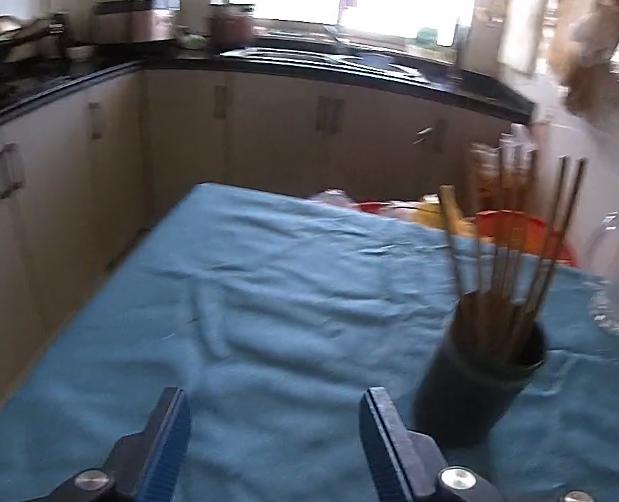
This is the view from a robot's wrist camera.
**What is the depth value of pixel (144,220) in inches?**
69.7 in

**Is it the case that pixel (194,382) is closer to the camera than pixel (18,307)? Write 1 for yes and 0 for no.**
1

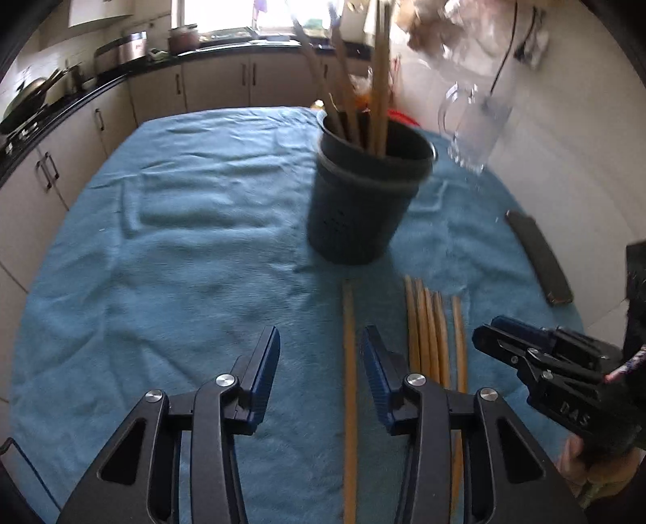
**What is the depth value of pixel (443,168) in inches?**
13.5 in

**Is it the case that pixel (203,255) is closer to the camera than pixel (223,86)? Write 1 for yes and 0 for no.**
1

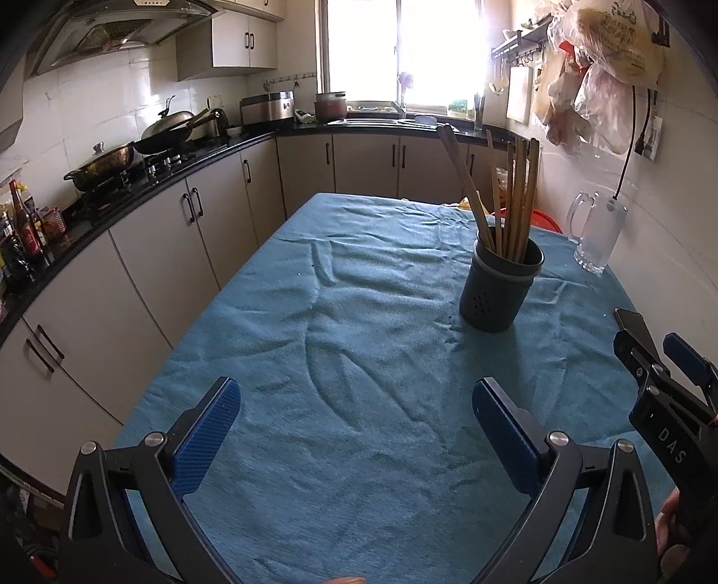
**What is the depth value of pixel (475,434) in inches?**
8.4 in

**Is it the case that pixel (419,291) is closer to the camera than pixel (504,386)? Write 1 for yes and 0 for no.**
0

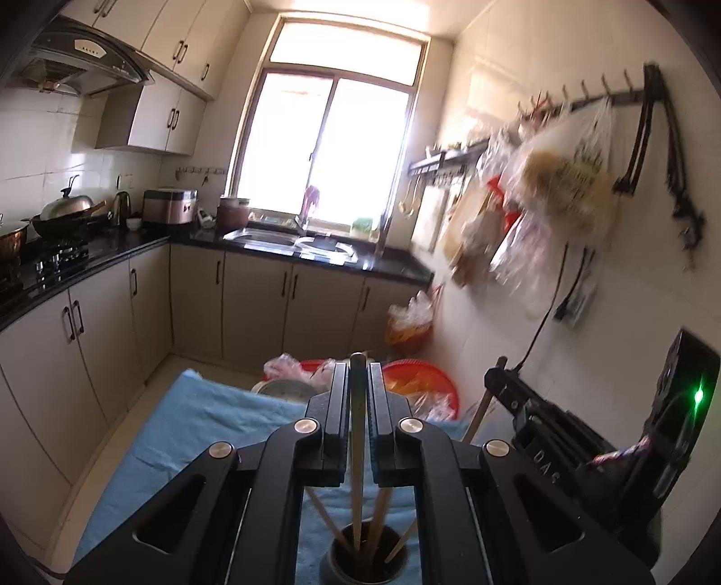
**What is the depth value of pixel (476,361) in inches?**
34.8 in

**Is it the case that pixel (433,472) is closer to the camera than pixel (183,157)? Write 1 for yes and 0 for no.**
1

